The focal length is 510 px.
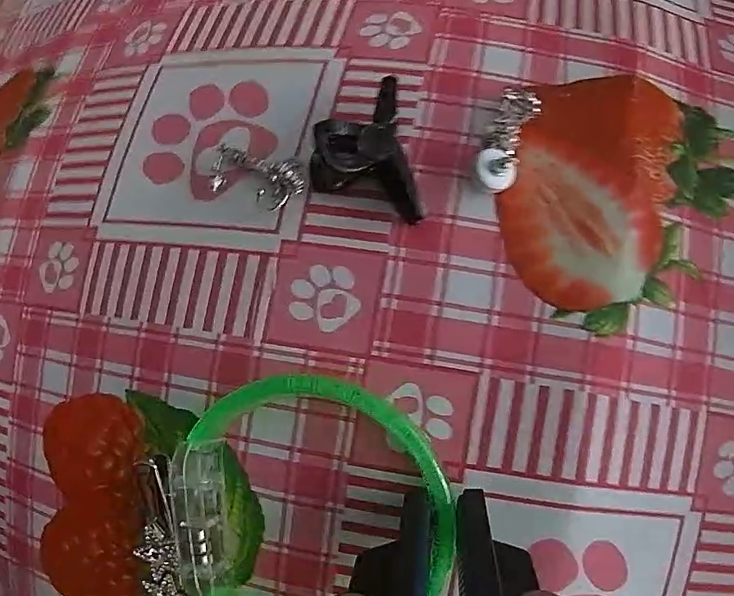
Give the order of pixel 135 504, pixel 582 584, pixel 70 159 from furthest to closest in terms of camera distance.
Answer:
pixel 70 159, pixel 135 504, pixel 582 584

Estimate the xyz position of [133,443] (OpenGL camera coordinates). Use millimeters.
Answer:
(-72, -41, -137)

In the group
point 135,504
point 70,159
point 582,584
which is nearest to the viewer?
point 582,584

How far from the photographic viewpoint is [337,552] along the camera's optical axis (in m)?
0.12

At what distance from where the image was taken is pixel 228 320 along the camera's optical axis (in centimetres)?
14.0

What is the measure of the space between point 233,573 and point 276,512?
0.94 inches

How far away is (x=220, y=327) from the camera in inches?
5.52

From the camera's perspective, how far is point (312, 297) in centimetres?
13.8

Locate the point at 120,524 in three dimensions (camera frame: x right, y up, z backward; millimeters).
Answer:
(-80, -66, -133)

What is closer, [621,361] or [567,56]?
[621,361]

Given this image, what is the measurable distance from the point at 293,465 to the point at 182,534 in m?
0.04

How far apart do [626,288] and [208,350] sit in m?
0.12

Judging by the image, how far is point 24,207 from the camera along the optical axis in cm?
16.2

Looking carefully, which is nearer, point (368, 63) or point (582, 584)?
point (582, 584)

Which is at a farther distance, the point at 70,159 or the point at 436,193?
the point at 70,159

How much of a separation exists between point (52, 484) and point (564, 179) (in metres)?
0.19

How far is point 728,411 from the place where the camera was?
115 millimetres

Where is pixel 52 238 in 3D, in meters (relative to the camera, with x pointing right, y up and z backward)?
(-0.114, 0.026, -0.156)

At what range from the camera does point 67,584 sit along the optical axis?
0.13m

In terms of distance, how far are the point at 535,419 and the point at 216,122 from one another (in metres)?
0.13

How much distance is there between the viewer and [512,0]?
0.15 m

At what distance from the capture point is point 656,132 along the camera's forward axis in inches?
5.32

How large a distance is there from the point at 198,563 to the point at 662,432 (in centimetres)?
13.5
